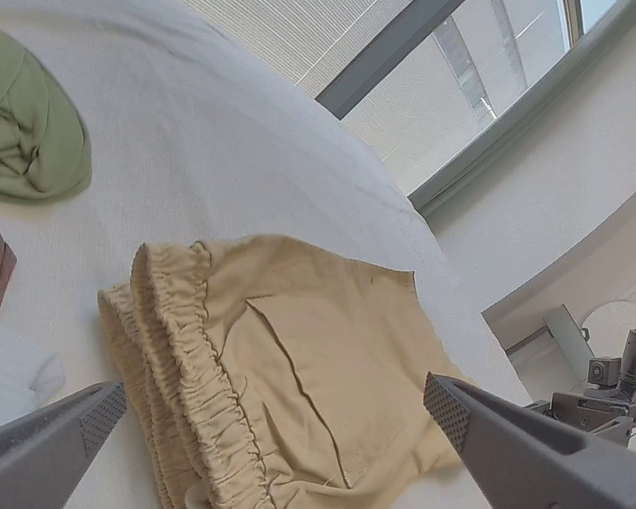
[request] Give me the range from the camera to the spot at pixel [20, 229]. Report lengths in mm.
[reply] 125 millimetres.
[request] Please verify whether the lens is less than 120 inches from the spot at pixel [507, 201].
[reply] Yep.
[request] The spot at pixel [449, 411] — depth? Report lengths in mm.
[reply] 88 millimetres.
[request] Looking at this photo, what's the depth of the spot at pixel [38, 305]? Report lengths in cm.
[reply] 11.8 centimetres.
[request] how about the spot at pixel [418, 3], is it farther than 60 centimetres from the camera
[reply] Yep.
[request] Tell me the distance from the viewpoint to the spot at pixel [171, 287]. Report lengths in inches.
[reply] 4.9 inches.
